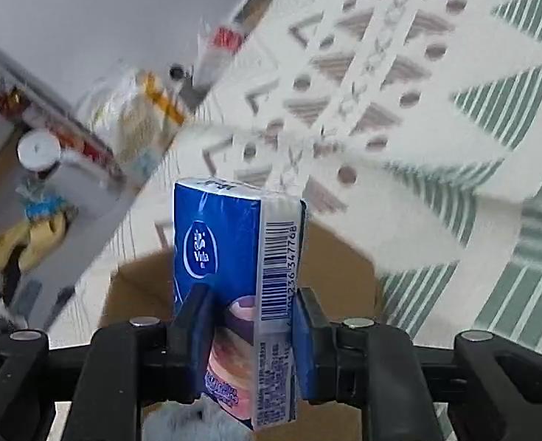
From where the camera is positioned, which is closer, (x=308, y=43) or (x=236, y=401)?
(x=236, y=401)

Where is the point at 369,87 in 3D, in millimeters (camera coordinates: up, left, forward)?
(105, -79, 427)

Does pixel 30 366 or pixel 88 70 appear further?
pixel 88 70

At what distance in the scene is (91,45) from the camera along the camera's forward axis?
4.369 ft

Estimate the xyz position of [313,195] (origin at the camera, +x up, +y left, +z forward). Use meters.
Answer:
(0.018, -0.031, 0.401)

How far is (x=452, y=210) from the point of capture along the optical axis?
0.31 metres

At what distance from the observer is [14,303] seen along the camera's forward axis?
1642 millimetres

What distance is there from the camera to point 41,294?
1.55 metres

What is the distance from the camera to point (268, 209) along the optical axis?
0.415ft

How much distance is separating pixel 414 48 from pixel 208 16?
3.969 ft

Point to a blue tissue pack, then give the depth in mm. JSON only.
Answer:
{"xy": [234, 269], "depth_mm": 133}

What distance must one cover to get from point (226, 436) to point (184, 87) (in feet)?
4.21

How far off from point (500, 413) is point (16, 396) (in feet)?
0.22

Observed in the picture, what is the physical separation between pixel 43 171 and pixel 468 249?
137.3 centimetres

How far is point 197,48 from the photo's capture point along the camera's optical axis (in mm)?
1483

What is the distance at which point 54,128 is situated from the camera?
1.58 meters

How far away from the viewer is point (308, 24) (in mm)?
522

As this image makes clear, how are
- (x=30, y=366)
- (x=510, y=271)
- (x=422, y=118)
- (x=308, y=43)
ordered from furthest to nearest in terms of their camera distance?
(x=308, y=43)
(x=422, y=118)
(x=510, y=271)
(x=30, y=366)
